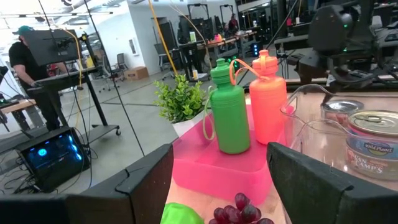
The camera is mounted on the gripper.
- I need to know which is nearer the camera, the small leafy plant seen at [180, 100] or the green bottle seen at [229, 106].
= green bottle
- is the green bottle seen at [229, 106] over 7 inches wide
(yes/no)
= No
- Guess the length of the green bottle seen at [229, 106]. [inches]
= 7.6
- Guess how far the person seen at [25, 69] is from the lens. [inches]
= 97.1
